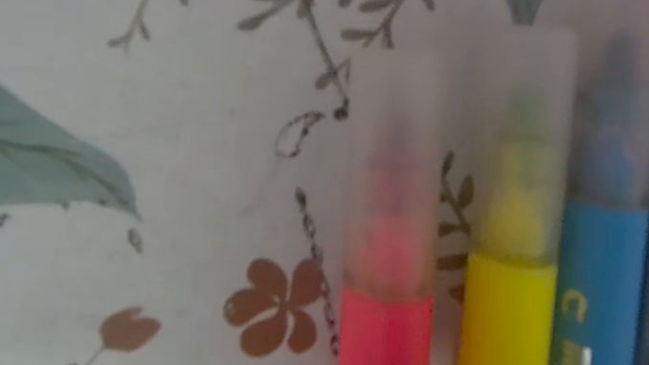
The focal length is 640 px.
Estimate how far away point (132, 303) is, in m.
0.103
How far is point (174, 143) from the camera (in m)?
0.101
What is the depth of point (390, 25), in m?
0.106
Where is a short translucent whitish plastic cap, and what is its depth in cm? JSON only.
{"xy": [615, 82], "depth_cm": 10.4}
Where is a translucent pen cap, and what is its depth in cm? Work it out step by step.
Pixel: (392, 270)
Edge pixels: (350, 174), (438, 177)
Span in the image = √((438 - 350)² + (177 - 174)²) = 88 px
Actual span ≈ 1.4 cm
Depth = focal length · actual span / span in the image = 640 · 1.4 / 88 = 10.2 cm
